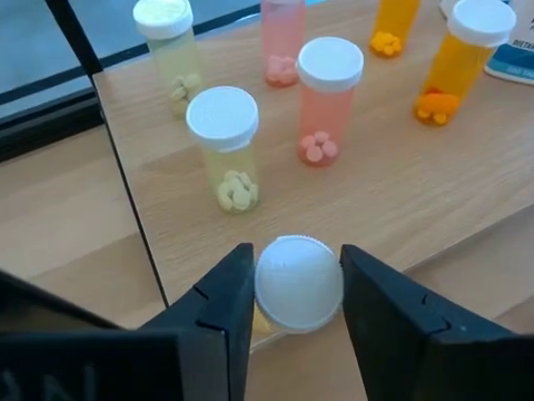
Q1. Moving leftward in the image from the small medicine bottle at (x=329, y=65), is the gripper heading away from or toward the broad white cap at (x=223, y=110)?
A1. Toward

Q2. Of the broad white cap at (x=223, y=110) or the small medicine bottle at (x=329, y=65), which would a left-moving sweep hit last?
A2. The broad white cap

